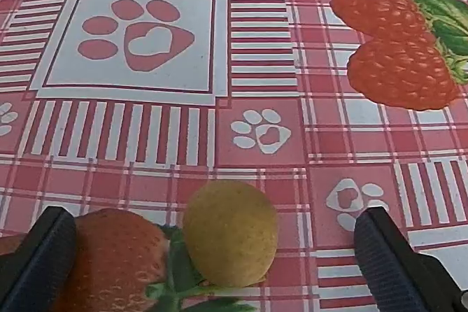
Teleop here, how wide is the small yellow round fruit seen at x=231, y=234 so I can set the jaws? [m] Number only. 0.024
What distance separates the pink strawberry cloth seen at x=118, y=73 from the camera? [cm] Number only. 16.1
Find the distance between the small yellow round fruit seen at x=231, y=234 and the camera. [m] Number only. 0.101
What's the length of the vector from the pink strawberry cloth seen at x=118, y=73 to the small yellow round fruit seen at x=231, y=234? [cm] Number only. 8.4
